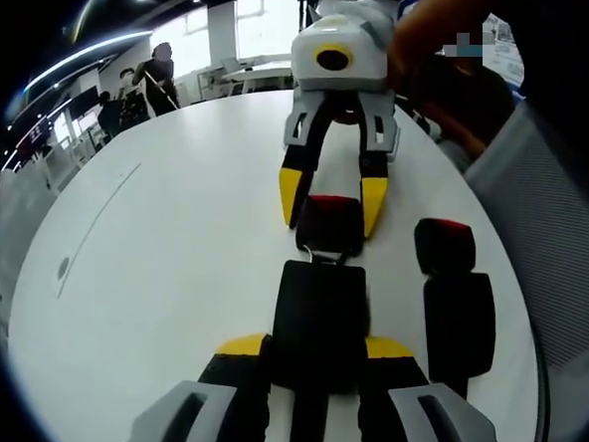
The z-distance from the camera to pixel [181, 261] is 0.168 m.
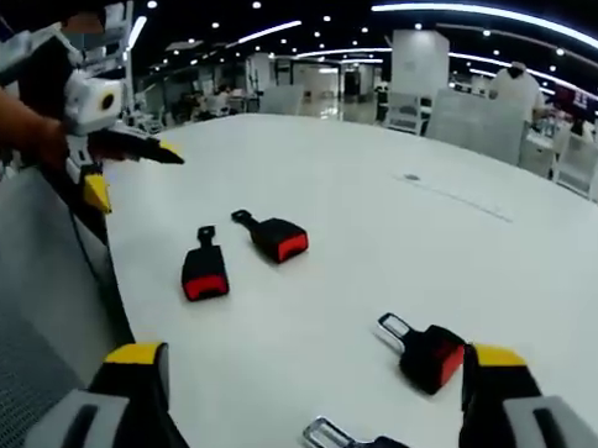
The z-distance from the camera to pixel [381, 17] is 3.656 m.
